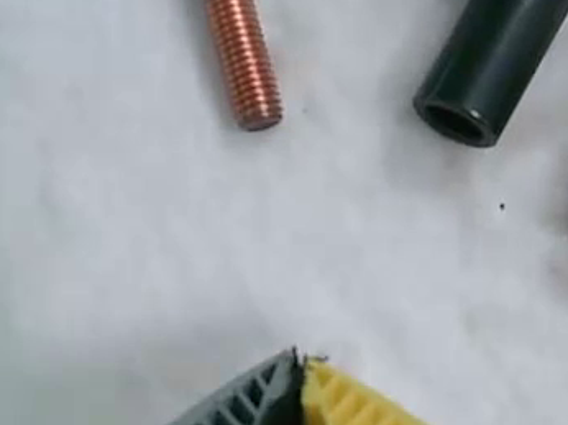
Distance of the point at column 40, row 368 relative to the point at column 153, row 327, in metres? Answer: about 0.023 m
What's the range from the camera to the point at column 142, row 394, in metres? Answer: about 0.144 m
Distance of the point at column 330, row 276 from the lens, in metres? Answer: about 0.145 m
Estimate the distance between the camera and the point at column 117, row 266. I need it in metres. Answer: about 0.150 m
Estimate the distance between the camera and the point at column 457, row 278. I need it in metres. Answer: about 0.142 m
Give me the direct distance from the point at column 457, row 278 to the point at column 66, row 386. I need it in metres. Answer: about 0.078 m
Where along the depth axis is the point at column 40, row 368, counting from the camera, in metres? Answer: about 0.147 m
Quick one: depth of the point at column 153, row 327, in metres? Answer: about 0.146 m
